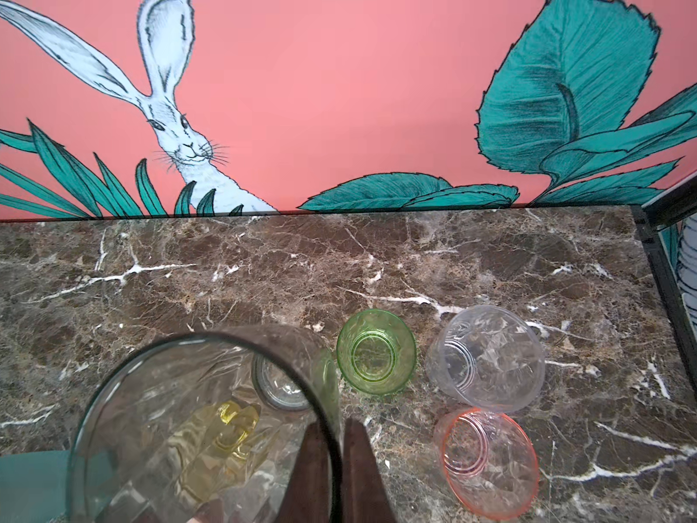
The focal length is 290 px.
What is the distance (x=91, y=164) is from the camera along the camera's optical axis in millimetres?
389

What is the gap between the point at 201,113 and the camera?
0.327 meters

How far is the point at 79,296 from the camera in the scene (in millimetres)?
440

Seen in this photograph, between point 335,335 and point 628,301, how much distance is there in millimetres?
388

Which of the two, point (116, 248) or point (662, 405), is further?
point (116, 248)

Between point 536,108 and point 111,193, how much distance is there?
58.7cm

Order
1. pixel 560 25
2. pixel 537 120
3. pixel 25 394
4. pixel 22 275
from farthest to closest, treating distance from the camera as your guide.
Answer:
pixel 22 275 > pixel 25 394 > pixel 537 120 > pixel 560 25

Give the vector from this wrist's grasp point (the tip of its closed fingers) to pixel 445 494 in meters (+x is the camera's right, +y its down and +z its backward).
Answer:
(0.118, 0.198, -0.244)

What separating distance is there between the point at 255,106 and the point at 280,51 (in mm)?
67

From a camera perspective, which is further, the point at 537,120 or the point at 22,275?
the point at 22,275

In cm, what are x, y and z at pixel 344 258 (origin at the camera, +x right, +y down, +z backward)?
(-0.7, -0.3, -44.3)

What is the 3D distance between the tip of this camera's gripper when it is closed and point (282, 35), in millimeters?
296

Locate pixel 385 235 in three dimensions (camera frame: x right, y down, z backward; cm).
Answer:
(5.5, -3.5, -45.2)

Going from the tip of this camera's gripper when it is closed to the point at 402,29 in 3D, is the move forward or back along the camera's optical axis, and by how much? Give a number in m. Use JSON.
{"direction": "forward", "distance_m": 0.168}

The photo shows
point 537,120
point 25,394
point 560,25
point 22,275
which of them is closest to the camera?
point 560,25

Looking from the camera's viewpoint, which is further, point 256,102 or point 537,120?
point 537,120

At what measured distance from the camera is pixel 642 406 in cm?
36.1

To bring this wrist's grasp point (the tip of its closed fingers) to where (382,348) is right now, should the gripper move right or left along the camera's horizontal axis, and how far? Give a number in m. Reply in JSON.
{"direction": "right", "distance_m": 0.051}

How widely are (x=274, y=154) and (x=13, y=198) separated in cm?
45.4

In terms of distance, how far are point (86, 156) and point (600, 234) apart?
71.4cm

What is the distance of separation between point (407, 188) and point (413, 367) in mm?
248

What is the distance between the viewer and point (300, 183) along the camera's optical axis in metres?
0.435

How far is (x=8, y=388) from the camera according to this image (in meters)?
0.395

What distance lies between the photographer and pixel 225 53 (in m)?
0.272

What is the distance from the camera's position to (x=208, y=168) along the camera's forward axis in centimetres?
40.2

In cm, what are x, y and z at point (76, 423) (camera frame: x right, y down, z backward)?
(-37.6, 20.9, -37.7)

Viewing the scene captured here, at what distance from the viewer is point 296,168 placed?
0.406m
